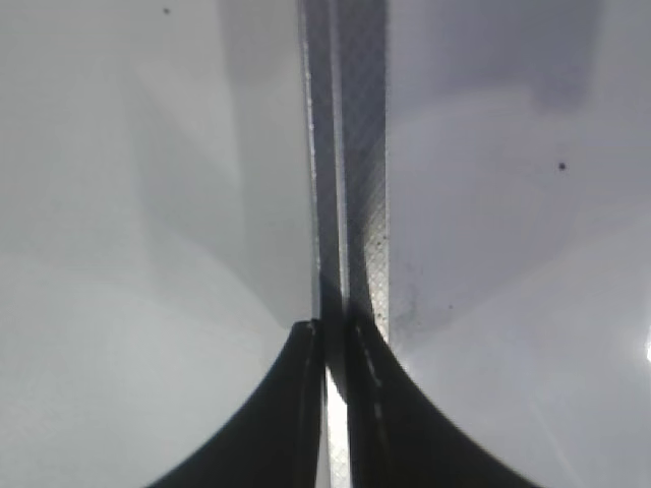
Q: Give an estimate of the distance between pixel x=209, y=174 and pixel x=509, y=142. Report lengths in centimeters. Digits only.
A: 6.5
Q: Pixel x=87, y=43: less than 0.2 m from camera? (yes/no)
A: yes
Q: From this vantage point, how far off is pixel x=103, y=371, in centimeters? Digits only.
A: 12.4
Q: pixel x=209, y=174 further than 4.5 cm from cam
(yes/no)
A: yes
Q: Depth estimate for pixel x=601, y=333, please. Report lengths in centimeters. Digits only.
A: 12.7
